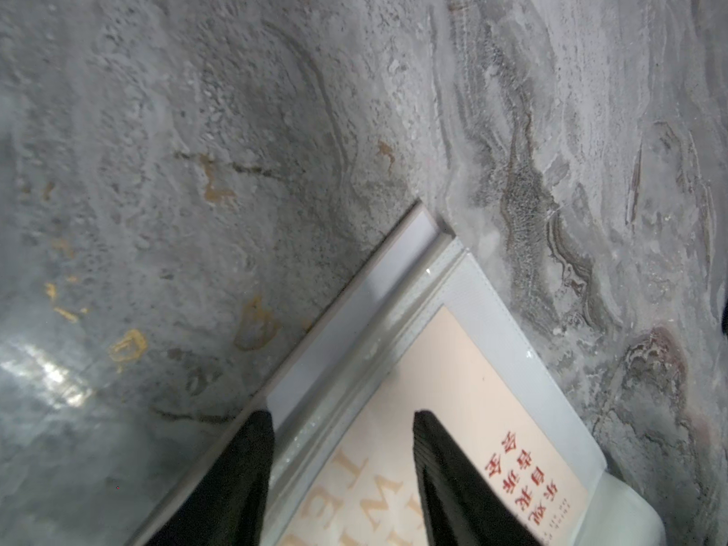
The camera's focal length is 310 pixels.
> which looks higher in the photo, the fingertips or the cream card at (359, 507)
The fingertips are higher in the photo.
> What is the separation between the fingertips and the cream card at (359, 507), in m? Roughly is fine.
0.03 meters, roughly.
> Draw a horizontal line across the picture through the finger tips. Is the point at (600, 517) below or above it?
The point at (600, 517) appears below the finger tips in the picture.
